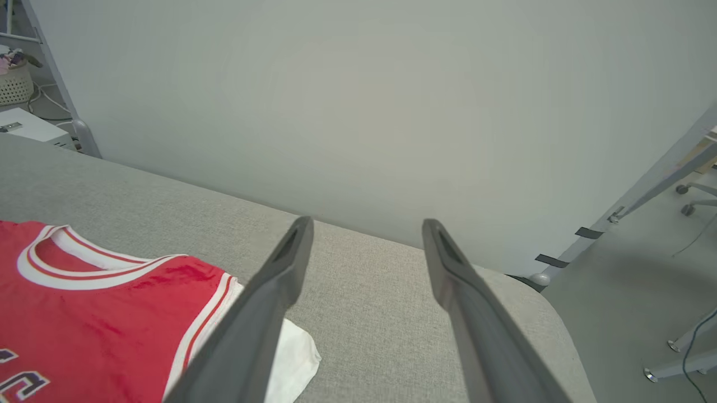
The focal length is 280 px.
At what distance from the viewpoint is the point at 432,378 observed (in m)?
0.27

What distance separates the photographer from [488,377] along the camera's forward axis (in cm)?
5.6

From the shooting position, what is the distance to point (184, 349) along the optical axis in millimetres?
234

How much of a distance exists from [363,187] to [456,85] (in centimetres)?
25.2

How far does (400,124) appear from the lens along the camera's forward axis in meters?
0.47

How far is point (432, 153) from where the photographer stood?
48.3 centimetres

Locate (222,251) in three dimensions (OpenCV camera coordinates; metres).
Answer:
(-0.163, 0.061, 0.328)

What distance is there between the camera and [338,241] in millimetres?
394

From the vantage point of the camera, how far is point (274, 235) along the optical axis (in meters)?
0.37

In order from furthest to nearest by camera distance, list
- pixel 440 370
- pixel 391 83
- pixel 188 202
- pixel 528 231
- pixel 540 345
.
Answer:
1. pixel 528 231
2. pixel 391 83
3. pixel 188 202
4. pixel 540 345
5. pixel 440 370

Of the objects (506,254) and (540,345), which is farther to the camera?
(506,254)

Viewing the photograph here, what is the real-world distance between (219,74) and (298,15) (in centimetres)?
19.3

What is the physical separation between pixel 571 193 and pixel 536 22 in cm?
28.7

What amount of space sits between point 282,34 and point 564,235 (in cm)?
61.8

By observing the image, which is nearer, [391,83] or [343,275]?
[343,275]

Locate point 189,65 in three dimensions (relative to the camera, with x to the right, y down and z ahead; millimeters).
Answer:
(-309, -248, 495)

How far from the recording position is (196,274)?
29.1 centimetres

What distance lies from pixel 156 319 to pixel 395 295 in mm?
249

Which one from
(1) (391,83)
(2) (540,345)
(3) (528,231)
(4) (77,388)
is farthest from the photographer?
(3) (528,231)

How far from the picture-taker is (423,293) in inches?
13.87

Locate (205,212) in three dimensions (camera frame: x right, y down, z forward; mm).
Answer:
(-208, 17, 374)

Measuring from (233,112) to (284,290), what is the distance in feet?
1.78

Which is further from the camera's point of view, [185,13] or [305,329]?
[185,13]
